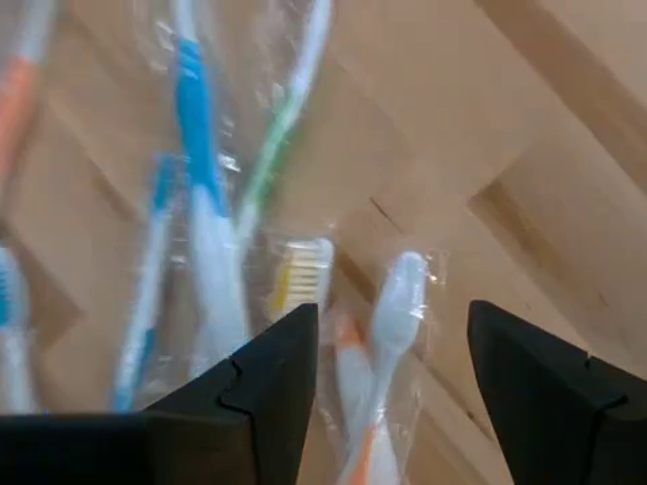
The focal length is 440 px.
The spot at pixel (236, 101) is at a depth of 148 millimeters.
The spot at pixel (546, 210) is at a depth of 129 millimeters.
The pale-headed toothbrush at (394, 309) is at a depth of 141 millimeters.
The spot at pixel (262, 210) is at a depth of 147 millimeters.
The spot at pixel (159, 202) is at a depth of 154 millimeters.
